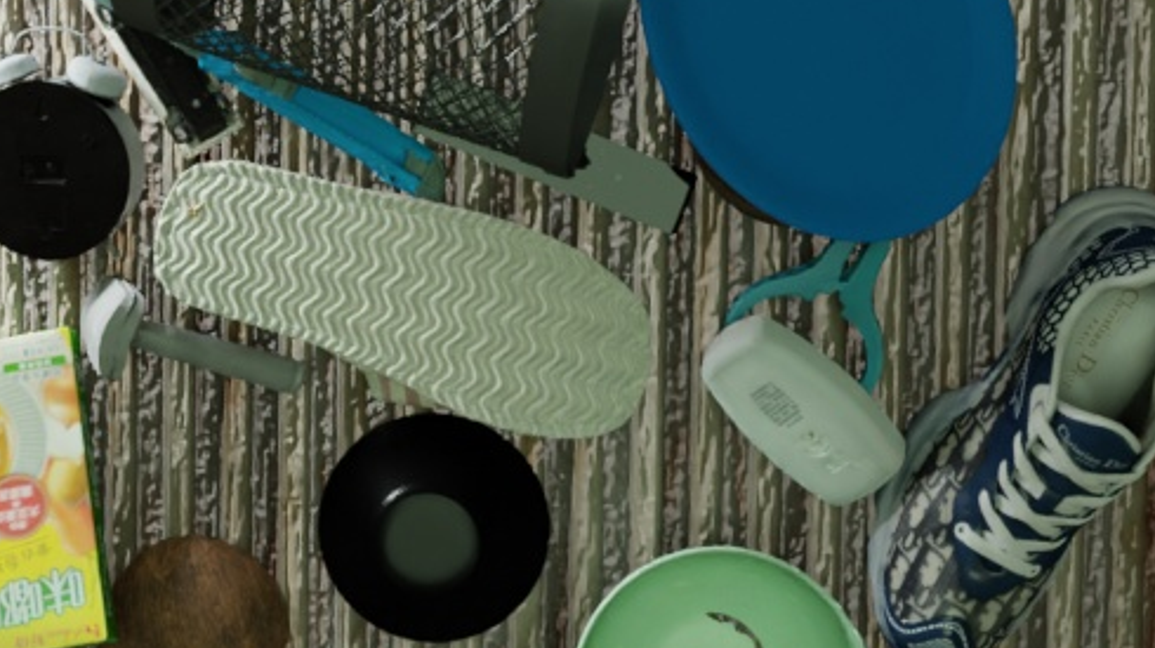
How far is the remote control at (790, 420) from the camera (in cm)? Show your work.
Edges: (717, 332), (884, 485)
Physical span across the line of sight: about 11.6 cm
Apparent span = sqrt((884 - 717)^2 + (485 - 332)^2) = 226 px
Focal length: about 2160 px
Distance from the camera = focal length * physical span / apparent span = 2160 * 11.6 / 226 = 110.9 cm
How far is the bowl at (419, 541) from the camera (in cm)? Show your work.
Edges: (317, 523), (551, 523)
Physical span across the line of sight: about 12.2 cm
Apparent span = 551 - 317 = 234 px
Distance from the camera = focal length * physical span / apparent span = 2160 * 12.2 / 234 = 112.6 cm
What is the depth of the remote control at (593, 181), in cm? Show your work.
Edges: (431, 99), (689, 200)
Physical span across the line of sight: about 14.5 cm
Apparent span = sqrt((689 - 431)^2 + (200 - 99)^2) = 277 px
Distance from the camera = focal length * physical span / apparent span = 2160 * 14.5 / 277 = 113.1 cm
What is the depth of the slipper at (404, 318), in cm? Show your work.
Edges: (161, 205), (652, 377)
Physical span across the line of sight: about 27.0 cm
Apparent span = sqrt((652 - 161)^2 + (377 - 205)^2) = 520 px
Distance from the camera = focal length * physical span / apparent span = 2160 * 27.0 / 520 = 112.2 cm
